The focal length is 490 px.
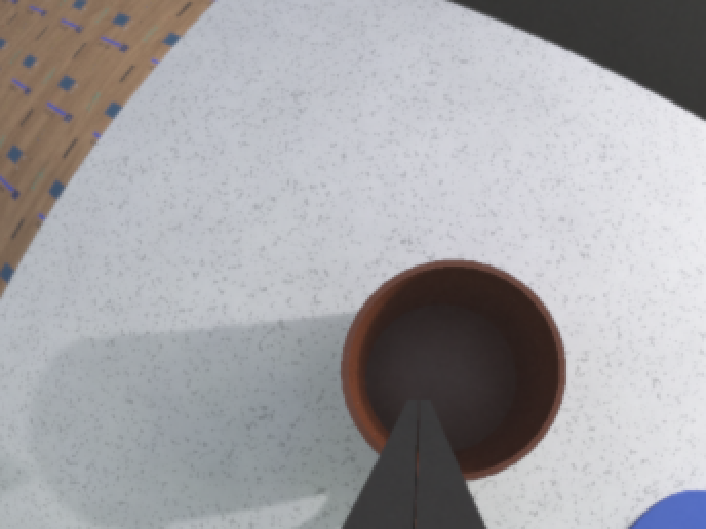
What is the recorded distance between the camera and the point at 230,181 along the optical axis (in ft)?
1.00

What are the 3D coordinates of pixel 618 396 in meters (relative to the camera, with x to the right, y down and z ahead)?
(0.148, 0.079, 0.244)

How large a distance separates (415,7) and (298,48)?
0.311ft

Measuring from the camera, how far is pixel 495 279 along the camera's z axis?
0.19 meters

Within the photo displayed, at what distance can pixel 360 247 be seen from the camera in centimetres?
28.4

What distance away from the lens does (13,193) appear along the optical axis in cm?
126.3

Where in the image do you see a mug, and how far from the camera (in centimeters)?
[456,361], 25.7 centimeters

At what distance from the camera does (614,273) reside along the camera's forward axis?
0.26 m

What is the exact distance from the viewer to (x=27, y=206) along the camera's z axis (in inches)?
48.93

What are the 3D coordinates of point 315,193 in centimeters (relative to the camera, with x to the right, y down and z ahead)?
(-2.3, -4.3, 29.7)

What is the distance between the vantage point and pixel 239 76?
32.9 cm

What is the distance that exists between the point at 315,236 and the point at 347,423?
4.29 inches

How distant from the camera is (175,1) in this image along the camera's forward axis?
1405 millimetres

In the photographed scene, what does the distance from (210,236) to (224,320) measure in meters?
0.05
